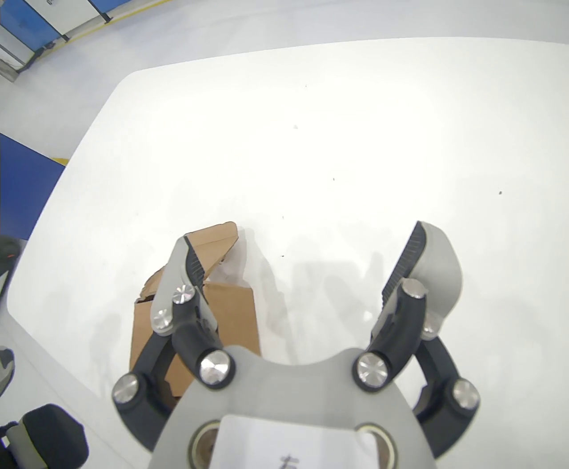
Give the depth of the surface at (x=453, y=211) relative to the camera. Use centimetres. About 21.8 cm.
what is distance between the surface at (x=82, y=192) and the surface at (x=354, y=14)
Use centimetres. About 201.4 cm.
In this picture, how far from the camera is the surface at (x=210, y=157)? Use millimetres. About 328 mm.
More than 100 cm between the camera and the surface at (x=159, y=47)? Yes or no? Yes.
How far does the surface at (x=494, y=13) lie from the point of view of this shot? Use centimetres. About 116.0 cm.
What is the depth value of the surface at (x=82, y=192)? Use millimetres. About 389 mm.
